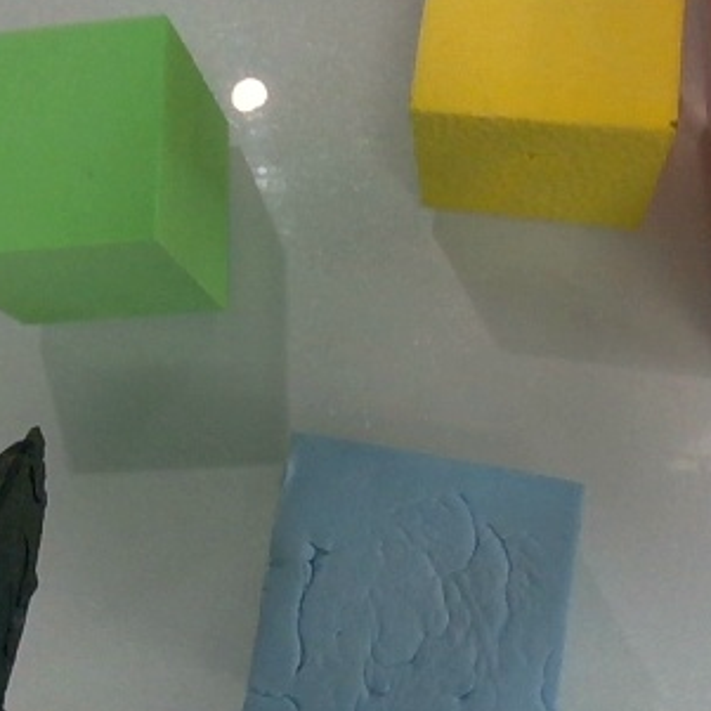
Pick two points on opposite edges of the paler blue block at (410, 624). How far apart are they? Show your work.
Real size ≈ 5.7 cm
Endpoints: (263, 598), (561, 651)
Size in the image = √((561 − 263)² + (651 − 598)²) = 303 px
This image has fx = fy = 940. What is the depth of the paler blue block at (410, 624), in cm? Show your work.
Depth = focal length × real size / size in the image = 940 × 5.7 / 303 = 17.7 cm
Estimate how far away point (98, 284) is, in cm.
24.3
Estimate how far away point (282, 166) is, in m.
0.29
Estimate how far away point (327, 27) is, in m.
0.30
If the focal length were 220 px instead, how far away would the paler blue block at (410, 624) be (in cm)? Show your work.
Depth = focal length × real size / size in the image = 220 × 5.7 / 303 = 4.1 cm
